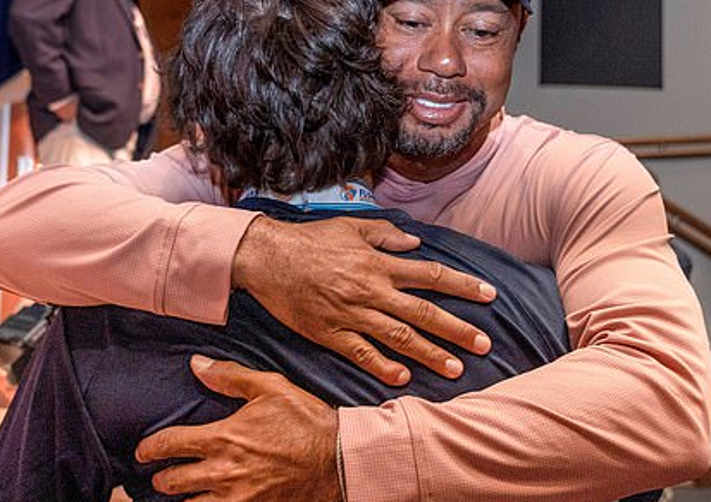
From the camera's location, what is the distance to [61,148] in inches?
146

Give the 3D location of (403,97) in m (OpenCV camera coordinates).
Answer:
(0.04, -0.14, 1.00)

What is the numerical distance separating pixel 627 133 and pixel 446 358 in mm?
6137

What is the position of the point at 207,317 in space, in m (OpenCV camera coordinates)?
(-0.12, 0.05, 0.88)

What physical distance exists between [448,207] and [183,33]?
15.4 inches

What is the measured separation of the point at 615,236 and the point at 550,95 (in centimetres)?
595

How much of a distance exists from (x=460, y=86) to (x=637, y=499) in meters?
0.47

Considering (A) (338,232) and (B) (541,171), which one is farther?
(B) (541,171)

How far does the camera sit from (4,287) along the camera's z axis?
1062 millimetres

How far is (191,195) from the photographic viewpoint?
1.14 metres

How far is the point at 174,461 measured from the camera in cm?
88

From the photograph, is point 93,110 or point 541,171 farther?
point 93,110

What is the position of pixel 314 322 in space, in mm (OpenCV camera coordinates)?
(-33, 58, 873)

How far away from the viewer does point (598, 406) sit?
0.87 meters

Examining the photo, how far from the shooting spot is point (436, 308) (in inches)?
34.1

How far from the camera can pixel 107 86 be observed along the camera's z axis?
12.3 ft

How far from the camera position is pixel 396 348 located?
0.88 m

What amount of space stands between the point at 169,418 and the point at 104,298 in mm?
118

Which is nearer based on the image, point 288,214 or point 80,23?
point 288,214

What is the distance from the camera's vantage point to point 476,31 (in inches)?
47.6

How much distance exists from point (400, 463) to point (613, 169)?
391 mm

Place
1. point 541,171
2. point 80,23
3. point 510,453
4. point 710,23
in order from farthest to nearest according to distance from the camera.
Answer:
point 710,23 → point 80,23 → point 541,171 → point 510,453

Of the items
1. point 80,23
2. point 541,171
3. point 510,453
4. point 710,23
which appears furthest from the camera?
point 710,23
